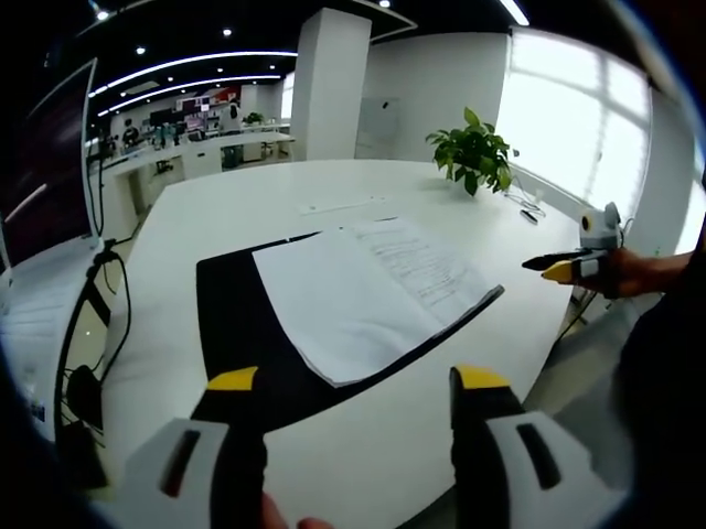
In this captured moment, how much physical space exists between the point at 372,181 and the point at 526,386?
0.83 meters

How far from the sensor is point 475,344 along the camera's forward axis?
284 millimetres

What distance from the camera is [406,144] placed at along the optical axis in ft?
9.39

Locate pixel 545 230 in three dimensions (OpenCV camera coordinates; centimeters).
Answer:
(82.6, -14.8, 75.8)

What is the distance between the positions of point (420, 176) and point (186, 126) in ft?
15.75

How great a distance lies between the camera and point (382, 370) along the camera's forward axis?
0.807 feet

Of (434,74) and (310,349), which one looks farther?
(434,74)

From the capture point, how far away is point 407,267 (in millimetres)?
398

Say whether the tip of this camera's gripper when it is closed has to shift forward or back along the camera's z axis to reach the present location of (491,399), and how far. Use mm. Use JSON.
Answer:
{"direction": "back", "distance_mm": 49}

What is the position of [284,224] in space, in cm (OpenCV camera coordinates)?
(-16.1, -9.1, 50.0)

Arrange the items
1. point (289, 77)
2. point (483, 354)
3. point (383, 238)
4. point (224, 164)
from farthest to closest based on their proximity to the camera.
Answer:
point (289, 77)
point (224, 164)
point (383, 238)
point (483, 354)

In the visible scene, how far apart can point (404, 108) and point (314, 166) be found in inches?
99.71

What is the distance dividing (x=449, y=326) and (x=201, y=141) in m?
3.17

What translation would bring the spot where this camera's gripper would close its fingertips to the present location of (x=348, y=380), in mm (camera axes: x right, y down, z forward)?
(-12, 65, 111)

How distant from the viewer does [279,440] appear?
0.545 feet

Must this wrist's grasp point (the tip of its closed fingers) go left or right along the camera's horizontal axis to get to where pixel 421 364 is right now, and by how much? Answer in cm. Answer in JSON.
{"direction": "right", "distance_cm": 7.7}

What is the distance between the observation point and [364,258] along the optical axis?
0.41 m

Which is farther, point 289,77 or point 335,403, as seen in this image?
point 289,77

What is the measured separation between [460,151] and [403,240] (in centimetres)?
60.4

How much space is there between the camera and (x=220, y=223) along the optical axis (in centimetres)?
48.4

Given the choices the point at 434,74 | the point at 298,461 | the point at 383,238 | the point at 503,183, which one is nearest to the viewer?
the point at 298,461

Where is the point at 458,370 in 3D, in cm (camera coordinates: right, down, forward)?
(5.0, 5.2, 9.8)

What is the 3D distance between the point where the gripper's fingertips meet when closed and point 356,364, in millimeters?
139

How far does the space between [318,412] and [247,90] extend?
25.987 feet

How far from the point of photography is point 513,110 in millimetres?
1608

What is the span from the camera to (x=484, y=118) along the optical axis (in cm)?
190.7

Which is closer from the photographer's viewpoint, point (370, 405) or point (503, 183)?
point (370, 405)
